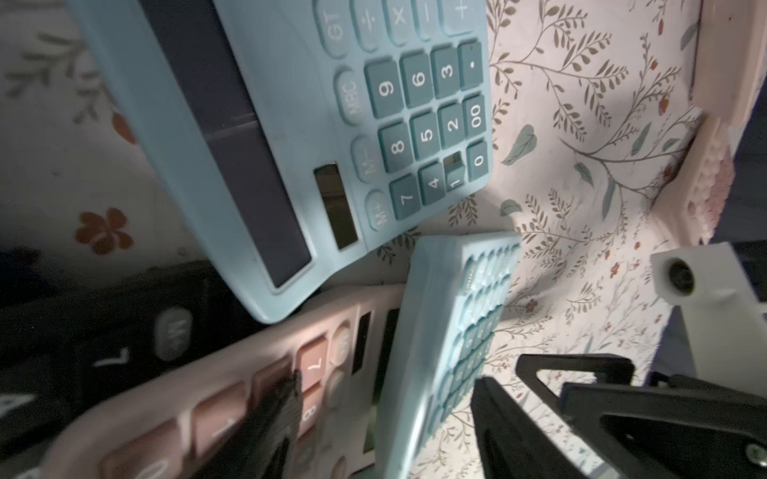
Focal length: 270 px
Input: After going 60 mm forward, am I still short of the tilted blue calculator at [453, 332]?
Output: no
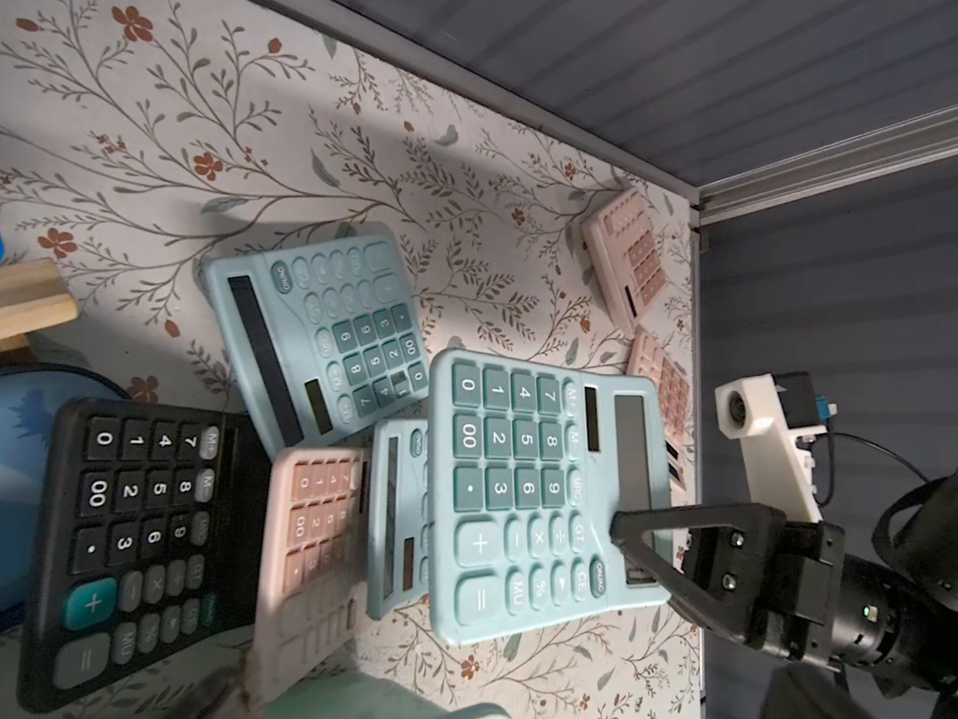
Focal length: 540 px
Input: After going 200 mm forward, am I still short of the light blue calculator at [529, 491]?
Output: no
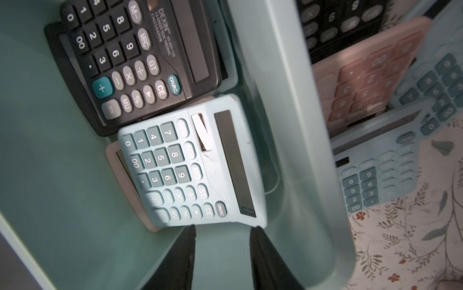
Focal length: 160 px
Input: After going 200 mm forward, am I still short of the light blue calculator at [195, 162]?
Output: no
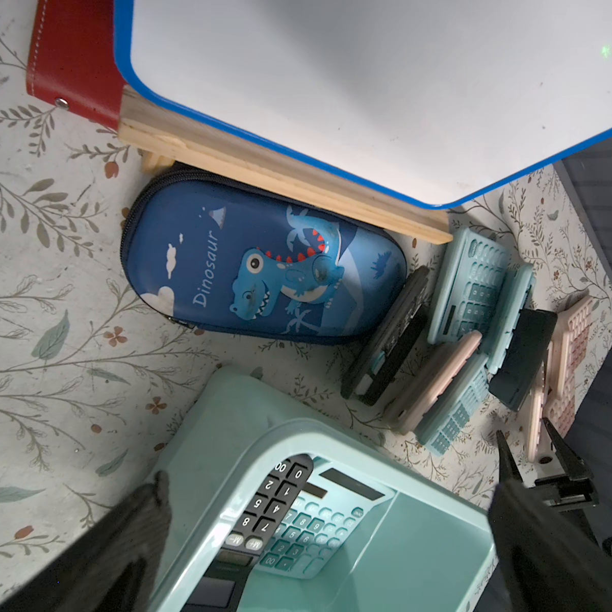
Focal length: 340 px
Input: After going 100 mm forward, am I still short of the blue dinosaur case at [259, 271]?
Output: yes
